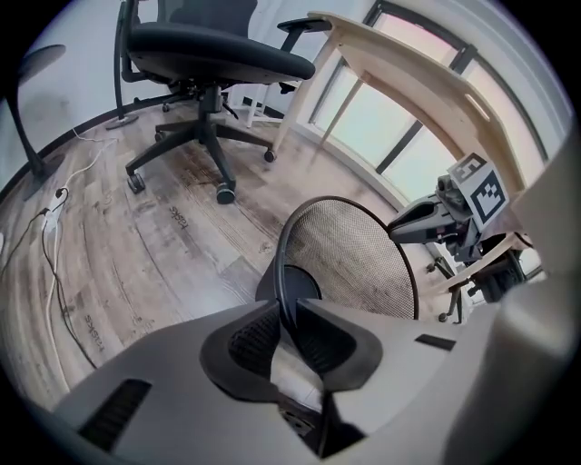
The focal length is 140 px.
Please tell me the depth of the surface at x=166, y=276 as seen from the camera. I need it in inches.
10.5 in
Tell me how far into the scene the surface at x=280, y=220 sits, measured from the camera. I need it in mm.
494 mm
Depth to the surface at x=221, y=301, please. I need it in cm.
29.1 cm
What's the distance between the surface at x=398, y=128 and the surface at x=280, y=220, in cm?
150.1 cm
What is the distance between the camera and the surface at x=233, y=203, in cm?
46.3 cm
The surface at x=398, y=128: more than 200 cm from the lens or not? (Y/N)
N
